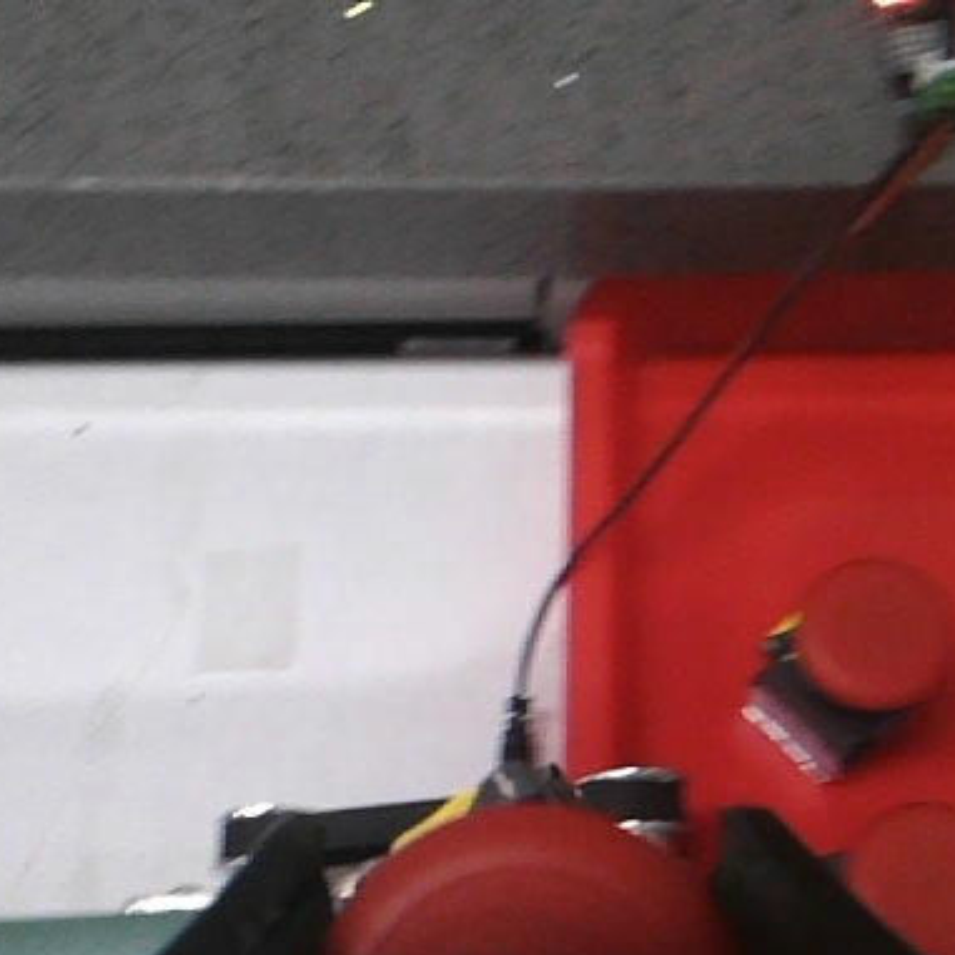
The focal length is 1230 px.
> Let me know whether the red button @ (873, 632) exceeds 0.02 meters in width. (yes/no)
Yes.
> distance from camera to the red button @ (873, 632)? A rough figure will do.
Approx. 30 centimeters.
